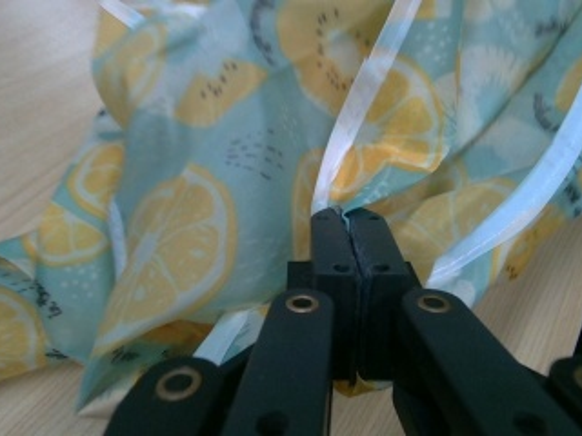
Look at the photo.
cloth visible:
1.
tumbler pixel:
Not in view.
